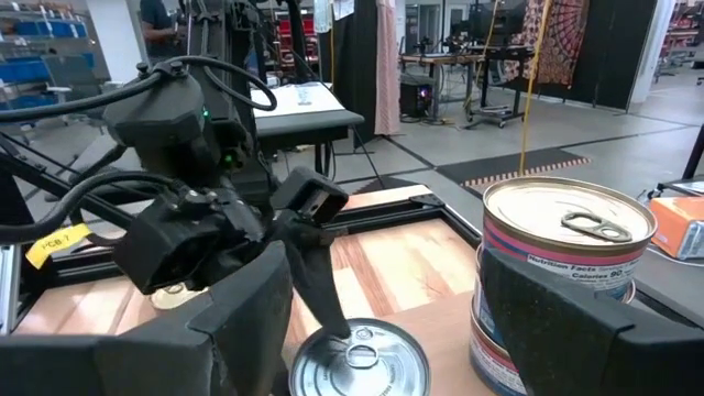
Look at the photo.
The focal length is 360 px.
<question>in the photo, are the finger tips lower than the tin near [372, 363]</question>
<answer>No.</answer>
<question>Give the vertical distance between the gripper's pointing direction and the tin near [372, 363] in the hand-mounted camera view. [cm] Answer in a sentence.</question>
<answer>According to the wrist camera, the tin near [372, 363] sits relative to the claw's center line at 11.2 cm down.</answer>
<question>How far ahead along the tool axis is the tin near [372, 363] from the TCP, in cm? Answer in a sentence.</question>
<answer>Moving straight along its axis, the tool tip reaches the level of the tin near [372, 363] after 6.9 cm.</answer>
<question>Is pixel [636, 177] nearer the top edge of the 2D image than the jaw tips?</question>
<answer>Yes.</answer>
